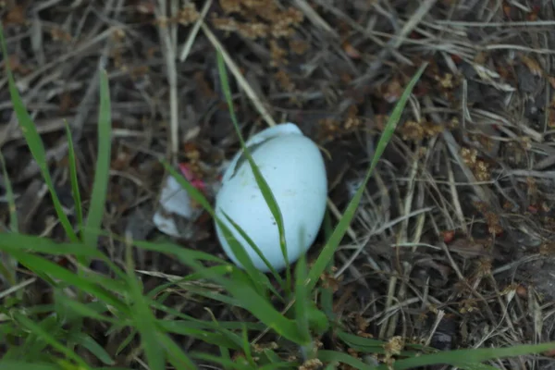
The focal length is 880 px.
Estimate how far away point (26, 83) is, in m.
0.206
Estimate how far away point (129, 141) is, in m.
0.203
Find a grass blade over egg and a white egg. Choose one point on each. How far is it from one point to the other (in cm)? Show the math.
Grass blade over egg: at (256, 170), depth ~ 15.6 cm
White egg: at (288, 190), depth ~ 17.0 cm
Difference across the image ~ 0.7 cm
Depth difference = 17.0 - 15.6 = 1.4 cm
Straight-line distance = sqrt(difference across the image**2 + depth difference**2) = sqrt(0.7**2 + 1.4**2) = 1.6 cm
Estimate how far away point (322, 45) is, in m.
0.204
